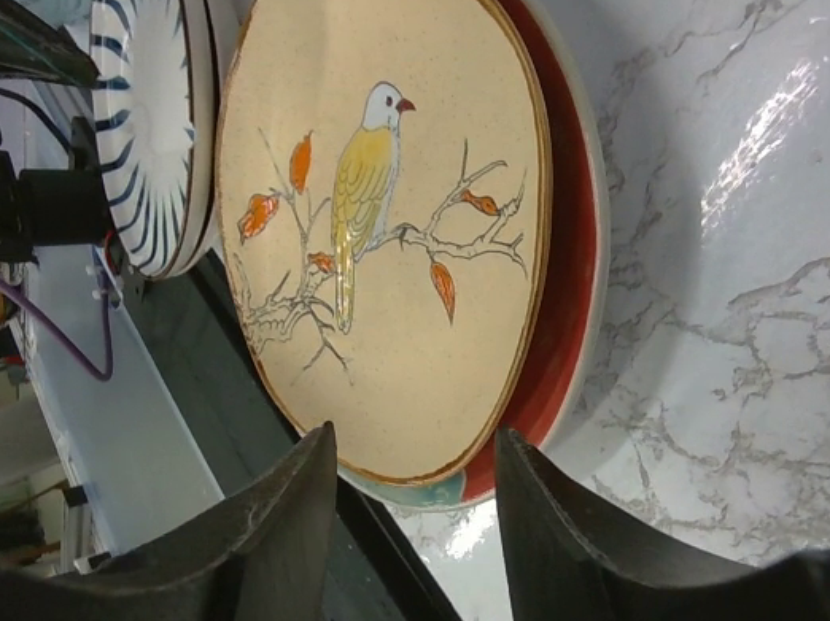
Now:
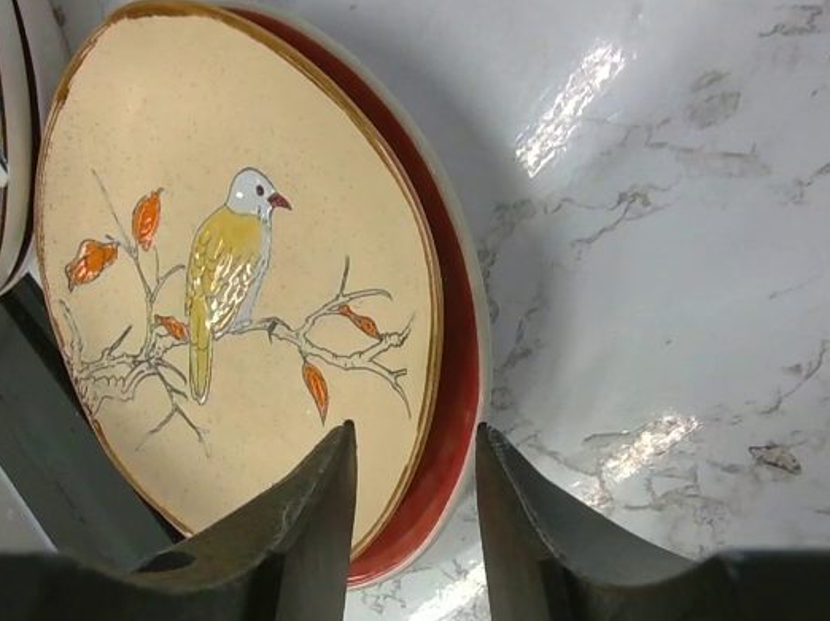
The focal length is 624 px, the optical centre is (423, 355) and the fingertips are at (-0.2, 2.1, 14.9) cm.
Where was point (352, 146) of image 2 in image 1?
[460, 13]
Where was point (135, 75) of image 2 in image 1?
[289, 26]
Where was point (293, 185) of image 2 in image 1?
[416, 84]
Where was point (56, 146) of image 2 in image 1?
[230, 110]
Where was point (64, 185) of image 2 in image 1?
[237, 145]
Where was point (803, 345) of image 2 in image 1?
out of view
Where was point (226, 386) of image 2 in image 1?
[366, 308]
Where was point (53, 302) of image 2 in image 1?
[228, 256]
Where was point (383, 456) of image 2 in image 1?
[504, 338]
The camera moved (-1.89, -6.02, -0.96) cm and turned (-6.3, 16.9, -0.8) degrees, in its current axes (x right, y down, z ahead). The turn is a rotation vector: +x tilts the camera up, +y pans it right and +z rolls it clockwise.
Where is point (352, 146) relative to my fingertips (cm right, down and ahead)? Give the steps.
Match in image 1: (460, 13)
Lens distortion: small
With the camera's turn undone = (460, 13) rotated by (6.3, -16.9, 0.8) degrees = (275, -94)
Disparity in y = -94 - 146 = -240 px
Pixels from centre = -94 - 355 = -449 px
Depth = (focal length * move down - pixels from centre * move ahead) / disparity = (624 * (-6.02) - (-449) * (-0.96)) / (-240) = (-3756.48 - 431.04) / (-240) = -4187.52 / (-240) = 17.4 cm
Right of the camera = (x - centre x) * depth / focal length = (352 - 423) * 17.4 / 624 = -2.0 cm
Down from the camera = (y - centre y) * depth / focal length = (146 - 355) * 17.4 / 624 = -5.8 cm
From the fingertips = (right, down, depth) - fingertips = (-2.0, -5.8, 17.4) - (-0.2, 2.1, 14.9) = (-1.8, -7.9, 2.5) cm
Would the fingertips close on that exact spot? no
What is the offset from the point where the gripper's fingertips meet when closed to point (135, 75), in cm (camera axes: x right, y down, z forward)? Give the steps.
Match in image 1: (289, 26)
Lens distortion: small
With the camera's turn undone = (289, 26) rotated by (6.3, -16.9, 0.8) degrees = (64, -120)
Disparity in y = -120 - 75 = -195 px
Pixels from centre = -120 - 355 = -475 px
Depth = (focal length * move down - pixels from centre * move ahead) / disparity = (624 * (-6.02) - (-475) * (-0.96)) / (-195) = (-3756.48 - 456) / (-195) = -4212.48 / (-195) = 21.6 cm
Right of the camera ~ -10.1 cm
Down from the camera ~ -9.8 cm
From the fingertips = (right, down, depth) - fingertips = (-10.1, -9.8, 21.6) - (-0.2, 2.1, 14.9) = (-9.9, -11.9, 6.7) cm
Would the fingertips close on that exact spot? no
